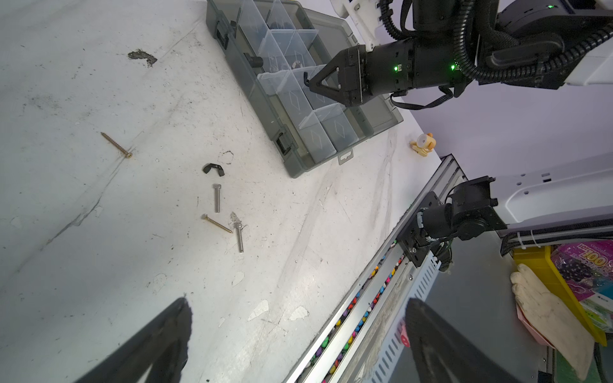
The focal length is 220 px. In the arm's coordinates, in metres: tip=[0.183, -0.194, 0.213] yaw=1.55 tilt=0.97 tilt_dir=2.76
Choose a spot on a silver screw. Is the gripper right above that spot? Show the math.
Silver screw: at (218, 186)
Going straight down, the gripper lands at: (220, 300)
Error right in the image: about -0.022 m
Error up in the image: about 0.129 m
Image right, in the arm's axes = (cos(yaw), sin(yaw)) = (cos(1.55), sin(1.55)) = (0.021, 1.000)
Image up, in the arm's axes = (-sin(yaw), cos(yaw)) = (-1.000, 0.021)
Move = error right * image right + error up * image up = -0.022 * (0.021, 1.000) + 0.129 * (-1.000, 0.021) = (-0.129, -0.019) m
Goal = tip + move = (0.183, -0.194) + (-0.129, -0.019) = (0.054, -0.213) m
Distance to move = sqrt((-0.129)^2 + (-0.019)^2) = 0.130 m
Lined up (within 0.02 m)? 0.130 >= 0.02, so no
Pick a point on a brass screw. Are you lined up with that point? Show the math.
Brass screw: at (128, 154)
Going straight down, the gripper lands at: (220, 300)
Error right in the image: about -0.124 m
Error up in the image: about 0.146 m
Image right, in the arm's axes = (cos(yaw), sin(yaw)) = (cos(1.55), sin(1.55)) = (0.021, 1.000)
Image up, in the arm's axes = (-sin(yaw), cos(yaw)) = (-1.000, 0.021)
Move = error right * image right + error up * image up = -0.124 * (0.021, 1.000) + 0.146 * (-1.000, 0.021) = (-0.149, -0.121) m
Goal = tip + move = (0.183, -0.194) + (-0.149, -0.121) = (0.034, -0.315) m
Distance to move = sqrt((-0.149)^2 + (-0.121)^2) = 0.192 m
Lined up (within 0.02 m)? 0.192 >= 0.02, so no
